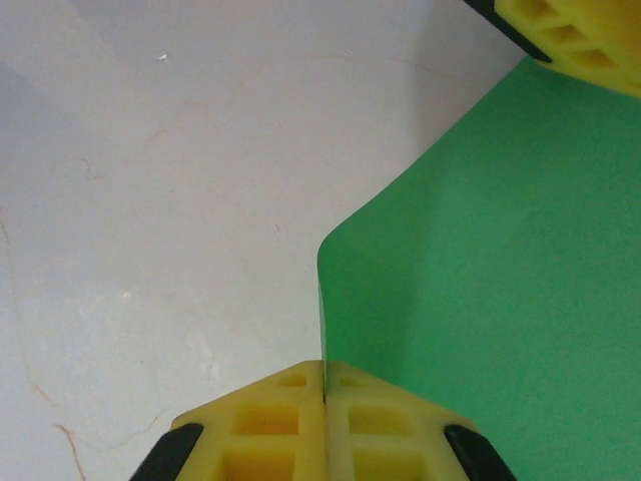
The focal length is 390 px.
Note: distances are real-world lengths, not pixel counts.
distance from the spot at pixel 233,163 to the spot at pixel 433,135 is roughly 81 mm
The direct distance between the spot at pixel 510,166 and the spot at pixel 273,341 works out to 98 mm.
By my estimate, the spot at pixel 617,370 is 102 mm from the camera.
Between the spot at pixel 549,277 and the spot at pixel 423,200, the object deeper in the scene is the spot at pixel 423,200.
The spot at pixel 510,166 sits 131 mm from the camera.
